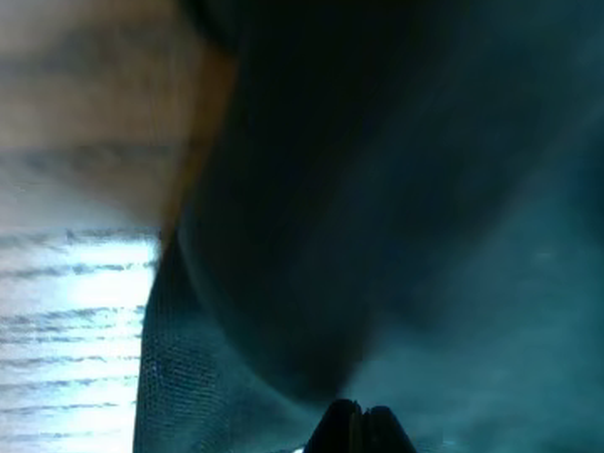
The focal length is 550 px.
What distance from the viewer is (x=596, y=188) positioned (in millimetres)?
102

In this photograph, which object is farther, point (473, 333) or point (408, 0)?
point (473, 333)

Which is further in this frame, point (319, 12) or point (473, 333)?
point (473, 333)

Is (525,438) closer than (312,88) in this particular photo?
No

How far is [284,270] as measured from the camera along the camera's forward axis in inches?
4.10

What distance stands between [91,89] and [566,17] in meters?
0.078

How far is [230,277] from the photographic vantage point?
0.104m

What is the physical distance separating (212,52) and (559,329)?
9.1cm

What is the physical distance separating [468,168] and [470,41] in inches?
0.89

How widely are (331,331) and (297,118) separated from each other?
4.3cm

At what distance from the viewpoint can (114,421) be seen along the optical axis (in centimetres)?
12.2

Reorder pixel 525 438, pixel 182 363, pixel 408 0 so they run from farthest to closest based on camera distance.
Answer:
pixel 525 438
pixel 182 363
pixel 408 0

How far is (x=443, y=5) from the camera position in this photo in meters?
0.085

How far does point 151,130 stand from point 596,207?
8.5 cm

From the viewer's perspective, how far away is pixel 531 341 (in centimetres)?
11.6

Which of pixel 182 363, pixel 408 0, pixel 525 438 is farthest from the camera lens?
pixel 525 438

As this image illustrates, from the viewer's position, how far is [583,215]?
0.104 meters

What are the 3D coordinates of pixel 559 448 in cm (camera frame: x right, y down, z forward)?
(6.8, 5.9, 13.6)

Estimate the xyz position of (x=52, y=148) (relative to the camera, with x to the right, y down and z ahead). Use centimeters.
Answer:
(-4.0, -1.3, 9.4)

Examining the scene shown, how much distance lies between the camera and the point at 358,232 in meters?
0.102

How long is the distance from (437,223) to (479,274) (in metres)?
0.015

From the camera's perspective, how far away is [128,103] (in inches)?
3.59

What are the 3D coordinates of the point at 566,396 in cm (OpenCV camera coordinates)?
(6.4, 4.2, 12.5)
